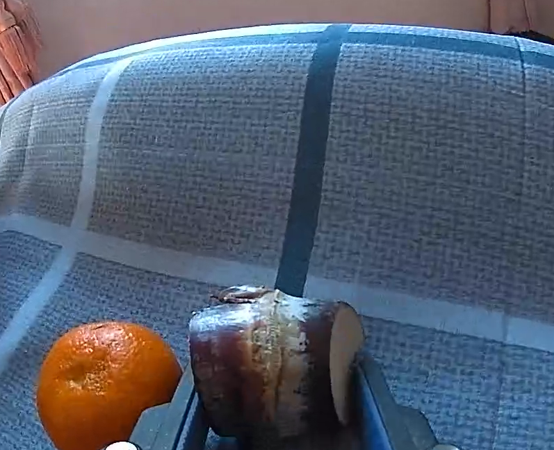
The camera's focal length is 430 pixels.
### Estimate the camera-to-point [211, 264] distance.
About 0.157 meters

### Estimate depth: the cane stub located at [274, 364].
About 0.097 meters

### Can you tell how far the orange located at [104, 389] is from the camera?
About 0.098 meters

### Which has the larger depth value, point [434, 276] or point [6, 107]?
Point [6, 107]

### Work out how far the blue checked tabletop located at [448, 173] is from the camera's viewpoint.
About 0.139 meters

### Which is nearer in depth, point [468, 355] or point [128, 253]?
Point [468, 355]

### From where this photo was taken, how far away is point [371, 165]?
About 0.147 meters

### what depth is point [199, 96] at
About 0.172 meters

